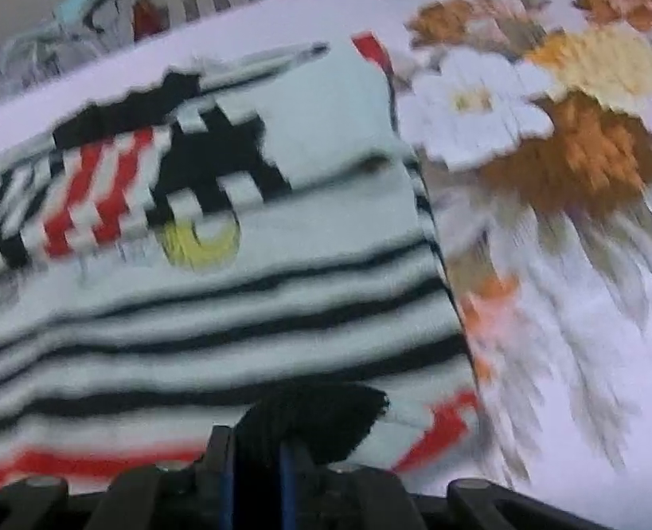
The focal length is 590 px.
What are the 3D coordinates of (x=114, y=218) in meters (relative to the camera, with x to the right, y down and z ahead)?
(-0.143, -0.033, 0.384)

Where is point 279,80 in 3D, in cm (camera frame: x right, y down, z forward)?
(-3.7, -15.4, 47.8)

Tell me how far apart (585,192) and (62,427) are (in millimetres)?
309

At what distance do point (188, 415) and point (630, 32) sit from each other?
1.481ft

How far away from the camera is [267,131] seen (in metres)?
0.42

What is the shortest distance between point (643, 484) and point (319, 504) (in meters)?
0.17

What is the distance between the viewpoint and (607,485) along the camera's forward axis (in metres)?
0.20

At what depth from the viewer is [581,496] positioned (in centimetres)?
19.9

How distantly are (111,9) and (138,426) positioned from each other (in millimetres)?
1564

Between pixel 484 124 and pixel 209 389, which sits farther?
pixel 484 124

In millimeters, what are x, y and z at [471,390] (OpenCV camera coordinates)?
(61, 51, 239)

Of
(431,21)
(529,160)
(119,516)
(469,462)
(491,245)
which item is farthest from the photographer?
(431,21)

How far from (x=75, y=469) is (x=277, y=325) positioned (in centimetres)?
12.1

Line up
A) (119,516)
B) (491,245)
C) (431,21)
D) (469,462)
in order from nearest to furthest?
(119,516) < (469,462) < (491,245) < (431,21)

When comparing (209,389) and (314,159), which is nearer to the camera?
(209,389)

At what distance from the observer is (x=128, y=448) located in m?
0.25

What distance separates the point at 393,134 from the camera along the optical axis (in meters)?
0.38

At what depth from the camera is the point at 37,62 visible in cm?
136.1

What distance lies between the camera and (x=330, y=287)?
30.2 cm

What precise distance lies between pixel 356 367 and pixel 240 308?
7.7 centimetres

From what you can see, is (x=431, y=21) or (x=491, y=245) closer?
(x=491, y=245)

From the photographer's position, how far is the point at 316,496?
0.10m

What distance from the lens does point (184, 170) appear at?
407 millimetres
